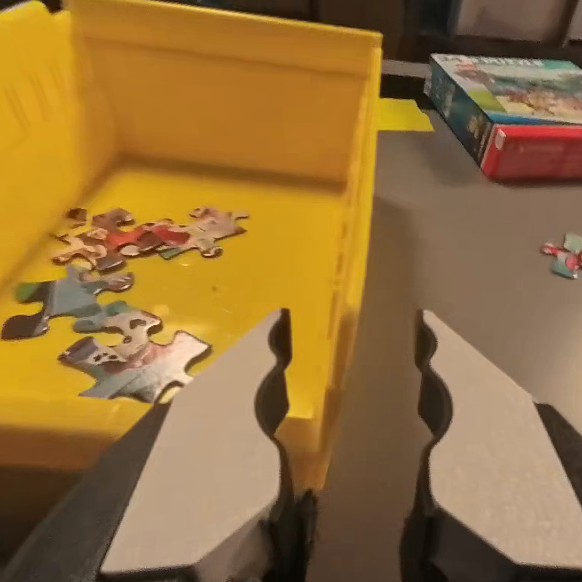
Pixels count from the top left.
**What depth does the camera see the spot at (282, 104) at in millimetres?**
About 340 millimetres.

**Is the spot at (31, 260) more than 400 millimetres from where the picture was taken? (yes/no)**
no

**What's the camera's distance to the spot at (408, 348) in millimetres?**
Somewhere near 233 millimetres.

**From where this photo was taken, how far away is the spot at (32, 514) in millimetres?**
Maybe 172 millimetres.

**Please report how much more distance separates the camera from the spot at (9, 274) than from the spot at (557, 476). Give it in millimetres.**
Roughly 212 millimetres.

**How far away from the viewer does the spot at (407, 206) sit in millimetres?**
That's 350 millimetres.

